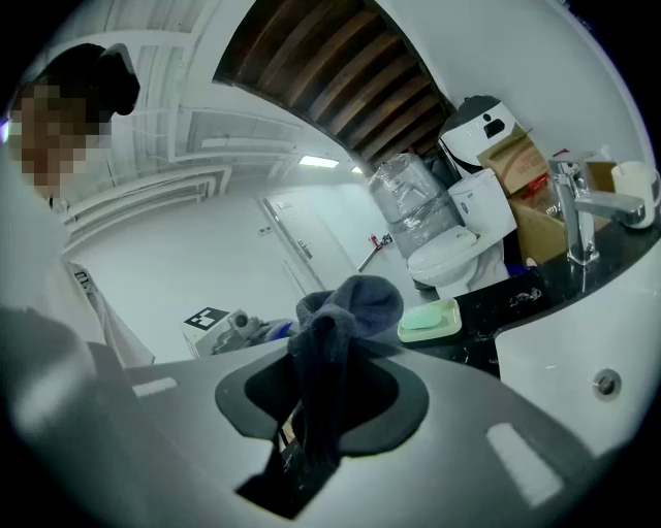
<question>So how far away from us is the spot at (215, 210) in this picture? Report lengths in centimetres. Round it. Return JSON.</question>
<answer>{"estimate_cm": 169}</answer>
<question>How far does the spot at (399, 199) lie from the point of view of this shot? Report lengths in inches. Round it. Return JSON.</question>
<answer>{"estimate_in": 42}</answer>
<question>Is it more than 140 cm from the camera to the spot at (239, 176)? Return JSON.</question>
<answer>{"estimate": true}</answer>
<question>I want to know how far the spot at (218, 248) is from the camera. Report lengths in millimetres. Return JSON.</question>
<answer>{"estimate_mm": 1573}</answer>
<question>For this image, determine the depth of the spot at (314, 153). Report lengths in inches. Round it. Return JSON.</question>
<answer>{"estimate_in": 100}</answer>
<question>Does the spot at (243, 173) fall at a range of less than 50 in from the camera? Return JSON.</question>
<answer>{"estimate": false}</answer>
